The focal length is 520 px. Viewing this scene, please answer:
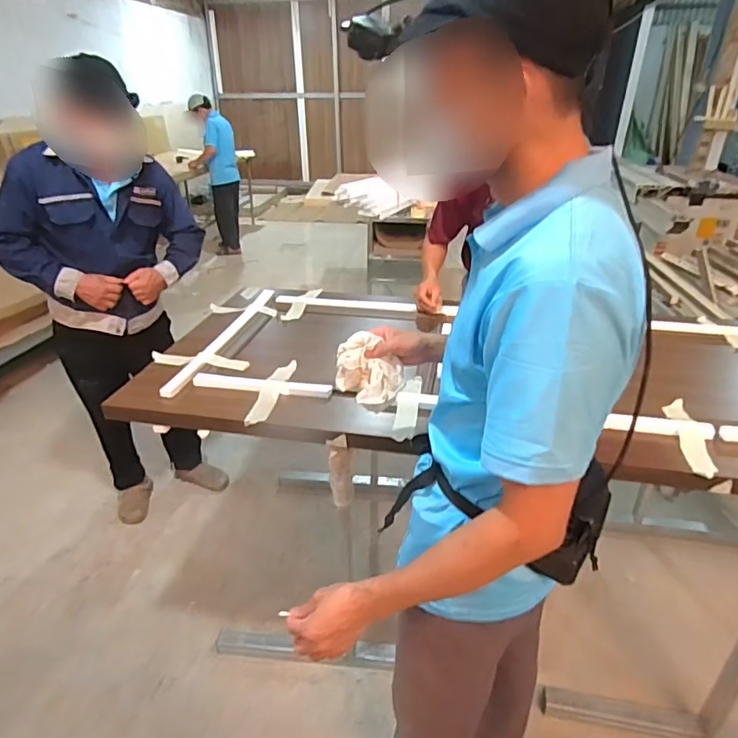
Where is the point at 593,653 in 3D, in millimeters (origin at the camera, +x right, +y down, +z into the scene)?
(720, 911, 1676)

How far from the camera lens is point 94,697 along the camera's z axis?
1503 mm

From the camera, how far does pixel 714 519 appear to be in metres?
2.079

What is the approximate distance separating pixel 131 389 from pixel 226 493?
108.0 cm

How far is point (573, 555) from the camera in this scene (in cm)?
72.6

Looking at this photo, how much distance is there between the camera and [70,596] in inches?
70.27

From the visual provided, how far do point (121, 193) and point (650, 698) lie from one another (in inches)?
87.58

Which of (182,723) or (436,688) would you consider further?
(182,723)

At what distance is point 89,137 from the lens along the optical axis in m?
1.514

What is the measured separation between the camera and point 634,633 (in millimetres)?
1644

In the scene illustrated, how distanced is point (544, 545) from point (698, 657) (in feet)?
4.492

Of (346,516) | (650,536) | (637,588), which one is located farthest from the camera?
(650,536)

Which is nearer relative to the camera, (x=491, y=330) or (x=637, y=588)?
(x=491, y=330)

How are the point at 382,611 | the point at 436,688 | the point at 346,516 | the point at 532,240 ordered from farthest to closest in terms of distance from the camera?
the point at 346,516
the point at 436,688
the point at 382,611
the point at 532,240

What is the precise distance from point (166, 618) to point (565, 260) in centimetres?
176.0

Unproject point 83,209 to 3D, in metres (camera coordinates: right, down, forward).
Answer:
(-0.869, -0.487, 1.590)

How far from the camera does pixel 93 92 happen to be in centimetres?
150.2

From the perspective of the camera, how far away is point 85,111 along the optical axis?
149.1 centimetres

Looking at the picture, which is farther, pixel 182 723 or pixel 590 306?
pixel 182 723

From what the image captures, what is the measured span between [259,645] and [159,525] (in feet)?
2.332

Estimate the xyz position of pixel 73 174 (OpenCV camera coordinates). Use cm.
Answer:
(-88.5, -58.3, 156.5)

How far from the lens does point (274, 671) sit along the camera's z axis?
1.553m

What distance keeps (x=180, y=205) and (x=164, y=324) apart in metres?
0.439
